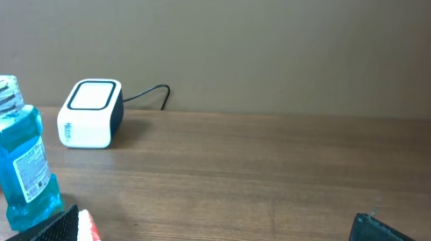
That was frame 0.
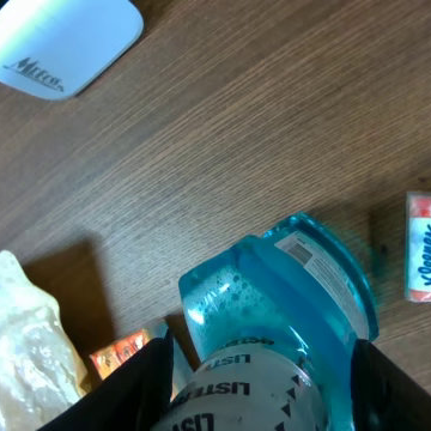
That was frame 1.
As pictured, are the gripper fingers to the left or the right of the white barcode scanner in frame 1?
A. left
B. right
B

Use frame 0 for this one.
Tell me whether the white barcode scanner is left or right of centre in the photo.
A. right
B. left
B

